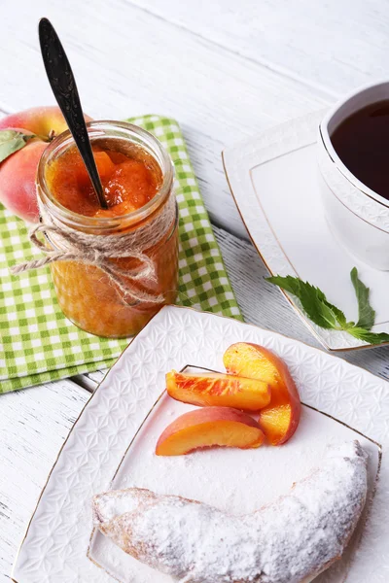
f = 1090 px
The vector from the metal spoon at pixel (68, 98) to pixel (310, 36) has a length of 10.9 inches.
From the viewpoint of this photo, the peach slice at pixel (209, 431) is 22.1 inches away.
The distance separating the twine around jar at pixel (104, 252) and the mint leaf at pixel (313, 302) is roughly 5.1 inches.
